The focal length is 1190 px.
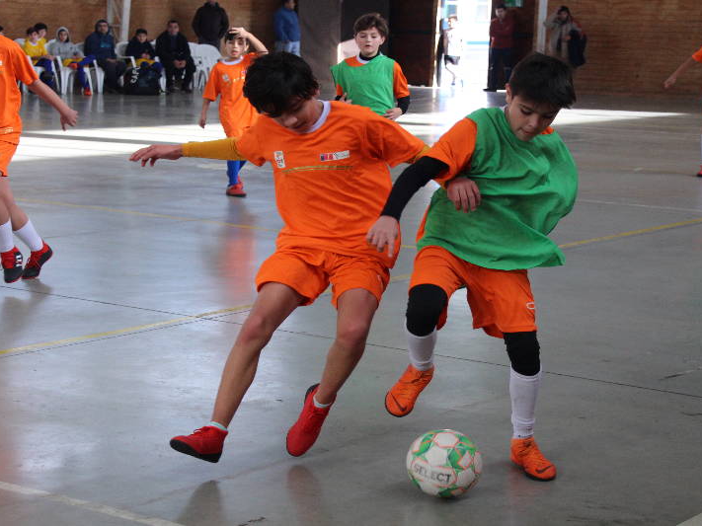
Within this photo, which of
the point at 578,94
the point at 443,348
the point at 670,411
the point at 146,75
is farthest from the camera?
the point at 578,94

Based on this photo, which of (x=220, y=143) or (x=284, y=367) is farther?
(x=284, y=367)

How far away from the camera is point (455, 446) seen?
12.7 ft

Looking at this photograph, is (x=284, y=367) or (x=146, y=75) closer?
(x=284, y=367)

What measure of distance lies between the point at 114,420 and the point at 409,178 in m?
1.49

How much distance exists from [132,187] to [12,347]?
6.42 m

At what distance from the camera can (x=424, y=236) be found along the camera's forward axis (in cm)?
444

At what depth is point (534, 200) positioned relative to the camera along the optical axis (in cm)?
430

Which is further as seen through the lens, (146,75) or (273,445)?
(146,75)

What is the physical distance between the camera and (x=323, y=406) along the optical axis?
4200 millimetres

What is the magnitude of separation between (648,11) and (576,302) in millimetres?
27965

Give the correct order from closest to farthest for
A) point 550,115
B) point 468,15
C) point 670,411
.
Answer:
point 550,115 → point 670,411 → point 468,15

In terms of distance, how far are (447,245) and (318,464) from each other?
3.00 ft

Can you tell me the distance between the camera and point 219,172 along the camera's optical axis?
1368cm

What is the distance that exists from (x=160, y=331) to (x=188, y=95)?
2294 cm

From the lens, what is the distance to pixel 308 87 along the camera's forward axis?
163 inches

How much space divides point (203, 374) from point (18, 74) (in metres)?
3.28

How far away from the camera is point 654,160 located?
15.9m

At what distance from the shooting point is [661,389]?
5141 millimetres

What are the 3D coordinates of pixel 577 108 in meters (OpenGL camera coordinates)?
(5.12, 3.51, -26.89)

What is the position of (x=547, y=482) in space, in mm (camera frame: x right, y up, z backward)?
(661, -738, -3996)

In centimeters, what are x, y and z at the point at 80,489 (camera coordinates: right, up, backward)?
(-86, -72, -378)

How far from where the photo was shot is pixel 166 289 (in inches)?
278
